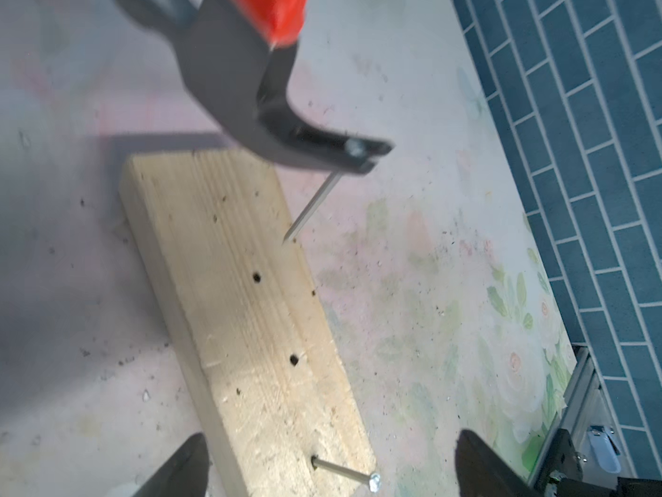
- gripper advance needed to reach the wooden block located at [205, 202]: 9.9 centimeters
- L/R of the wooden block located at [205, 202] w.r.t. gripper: Left
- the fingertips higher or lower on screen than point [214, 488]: Higher
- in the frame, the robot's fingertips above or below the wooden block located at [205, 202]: Below
